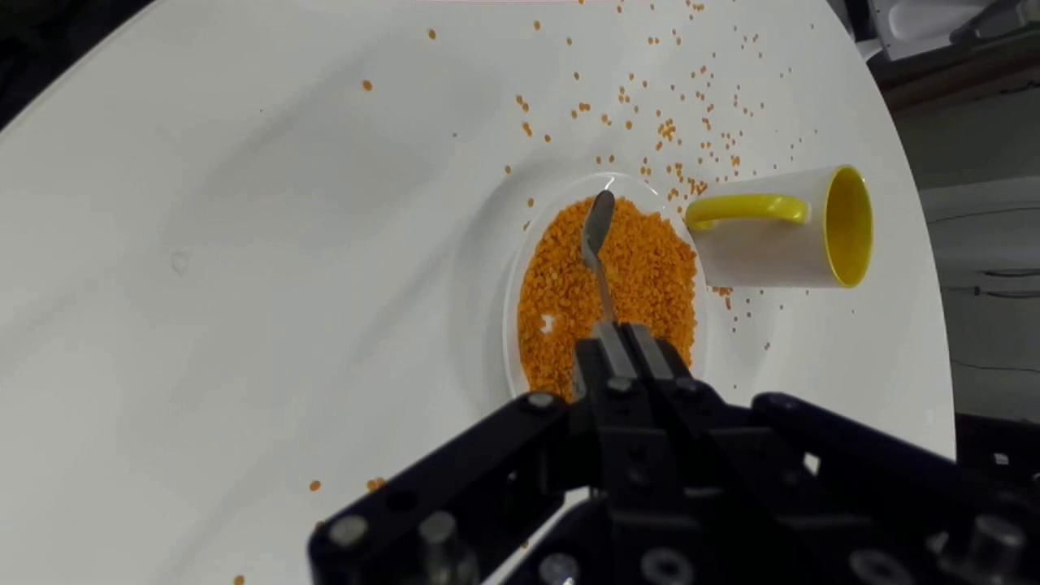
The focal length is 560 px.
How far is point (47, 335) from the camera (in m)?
0.182
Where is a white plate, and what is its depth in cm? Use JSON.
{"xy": [512, 326], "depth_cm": 30.3}
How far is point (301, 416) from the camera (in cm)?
23.3
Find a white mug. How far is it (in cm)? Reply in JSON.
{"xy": [767, 252], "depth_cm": 37.0}
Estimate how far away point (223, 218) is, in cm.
21.5
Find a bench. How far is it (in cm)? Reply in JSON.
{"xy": [285, 366], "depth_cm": 22.9}
